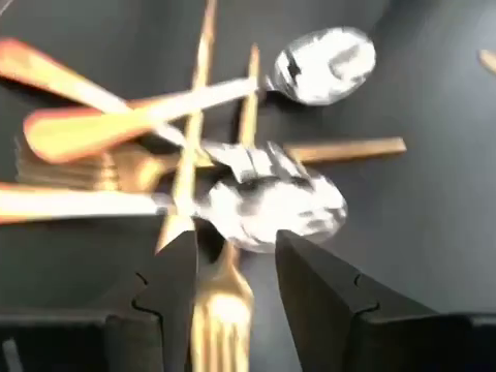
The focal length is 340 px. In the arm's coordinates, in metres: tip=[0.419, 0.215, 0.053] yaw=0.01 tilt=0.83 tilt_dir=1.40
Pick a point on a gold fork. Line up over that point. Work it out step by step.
Gold fork: at (216, 304)
Spot straight below the gripper: (205, 275)
Gap right in the image ≈ 0.005 m
Gap up in the image ≈ -0.012 m
Image right, in the arm's axes = (cos(yaw), sin(yaw)) = (cos(0.01), sin(0.01)) = (1.000, 0.010)
Image up, in the arm's axes = (-sin(yaw), cos(yaw)) = (-0.010, 1.000)
Move = gap right × image right + gap up × image up = 0.005 × (1.000, 0.010) + (-0.012) × (-0.010, 1.000) = (0.005, -0.012) m
Goal = tip + move = (0.419, 0.215) + (0.005, -0.012) = (0.424, 0.203) m
Length of the move = √(0.005² + (-0.012)²) = 0.013 m
Lined up already (within 0.02 m)? 0.013 < 0.02, so yes
